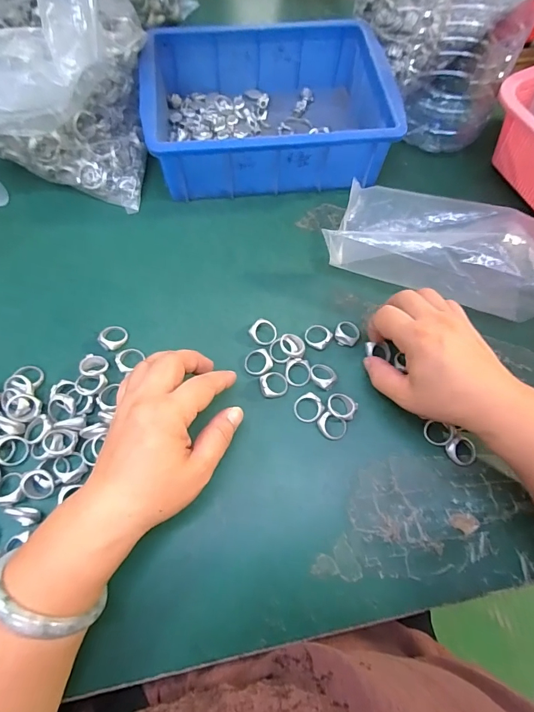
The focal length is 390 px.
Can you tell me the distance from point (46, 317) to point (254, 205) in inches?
9.14

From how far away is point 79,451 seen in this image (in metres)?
0.31

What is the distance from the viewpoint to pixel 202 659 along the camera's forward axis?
26.0 centimetres

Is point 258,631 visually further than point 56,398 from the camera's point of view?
No

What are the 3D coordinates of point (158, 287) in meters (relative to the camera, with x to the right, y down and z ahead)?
(-0.102, -0.065, 0.372)

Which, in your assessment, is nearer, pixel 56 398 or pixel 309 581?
pixel 309 581

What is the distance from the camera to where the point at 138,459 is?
0.24 meters

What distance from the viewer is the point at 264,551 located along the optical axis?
0.29 meters

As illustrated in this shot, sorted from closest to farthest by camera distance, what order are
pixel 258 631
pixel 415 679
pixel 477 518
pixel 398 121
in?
pixel 415 679 → pixel 258 631 → pixel 477 518 → pixel 398 121

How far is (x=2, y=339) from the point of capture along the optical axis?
0.35 metres

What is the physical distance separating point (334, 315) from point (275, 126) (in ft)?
0.80

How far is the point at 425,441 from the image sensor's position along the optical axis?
0.32m

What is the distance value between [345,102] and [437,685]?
1.769ft

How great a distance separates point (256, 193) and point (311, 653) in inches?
15.41

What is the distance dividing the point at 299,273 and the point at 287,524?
0.23 m

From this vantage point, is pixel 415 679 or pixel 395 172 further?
pixel 395 172

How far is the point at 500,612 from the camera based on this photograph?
0.90 metres

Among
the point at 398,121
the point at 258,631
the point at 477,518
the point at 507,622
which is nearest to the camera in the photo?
the point at 258,631

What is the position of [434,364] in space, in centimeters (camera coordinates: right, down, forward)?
(11.8, 0.6, 27.7)

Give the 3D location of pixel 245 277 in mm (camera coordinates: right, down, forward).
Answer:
(-21, -76, 380)

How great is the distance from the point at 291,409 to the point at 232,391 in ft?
0.17

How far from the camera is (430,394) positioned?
0.28 metres

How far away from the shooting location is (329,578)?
28.3 centimetres
